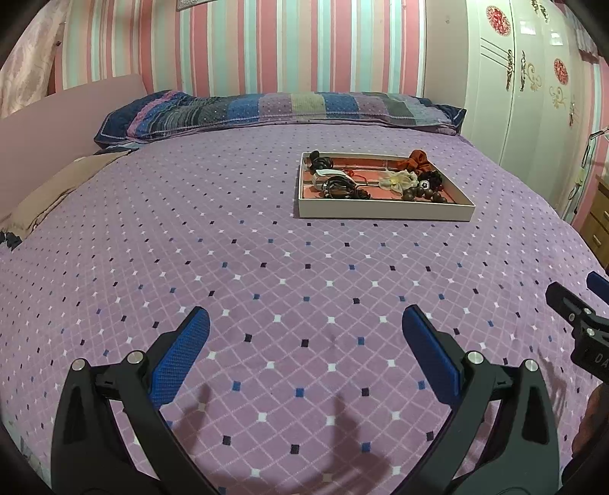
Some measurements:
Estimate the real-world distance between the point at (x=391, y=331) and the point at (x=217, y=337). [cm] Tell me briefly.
Roughly 16.7 centimeters in a straight line.

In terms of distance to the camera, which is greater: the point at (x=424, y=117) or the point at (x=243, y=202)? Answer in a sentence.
The point at (x=424, y=117) is the farther one.

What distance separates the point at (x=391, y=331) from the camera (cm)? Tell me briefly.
Approximately 20.6 centimeters.

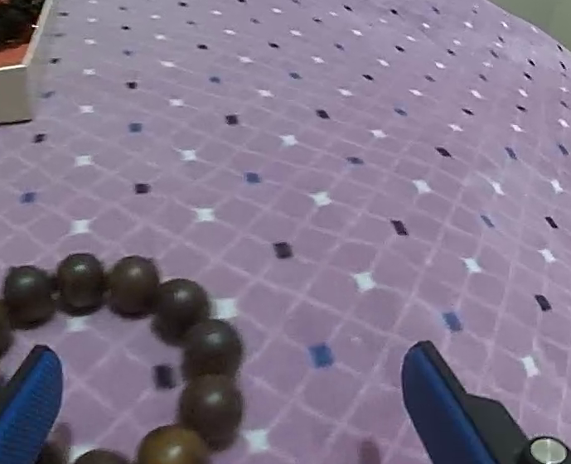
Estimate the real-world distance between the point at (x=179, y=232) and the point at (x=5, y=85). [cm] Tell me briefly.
Roughly 13.5 centimeters in a straight line.

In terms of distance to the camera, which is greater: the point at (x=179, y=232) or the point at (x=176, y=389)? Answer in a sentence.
The point at (x=179, y=232) is the farther one.

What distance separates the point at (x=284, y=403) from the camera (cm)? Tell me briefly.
Approximately 15.1 centimeters.

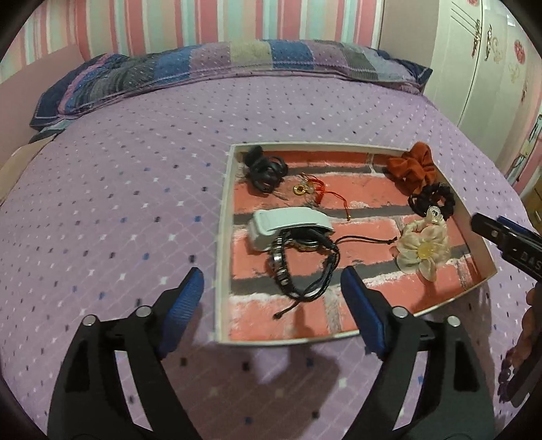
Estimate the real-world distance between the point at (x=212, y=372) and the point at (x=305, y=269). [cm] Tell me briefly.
Roughly 12.7 centimeters in a straight line.

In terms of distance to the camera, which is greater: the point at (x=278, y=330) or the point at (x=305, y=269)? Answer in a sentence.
The point at (x=305, y=269) is the farther one.

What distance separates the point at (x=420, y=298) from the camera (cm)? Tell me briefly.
Approximately 16.5 centimeters.

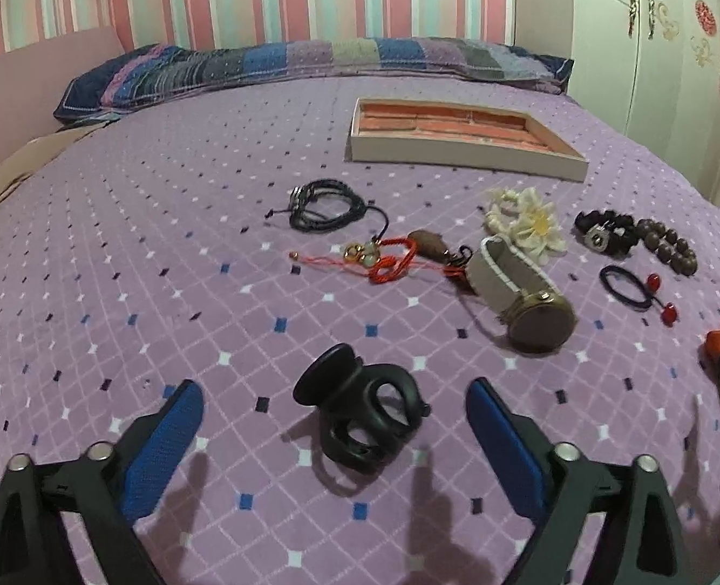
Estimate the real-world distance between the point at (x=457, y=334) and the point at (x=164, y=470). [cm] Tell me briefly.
Roughly 16.2 centimeters in a straight line.

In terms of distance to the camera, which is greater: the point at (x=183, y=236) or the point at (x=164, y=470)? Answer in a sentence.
The point at (x=183, y=236) is the farther one.

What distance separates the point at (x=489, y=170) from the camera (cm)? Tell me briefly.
Approximately 38.3 centimeters.

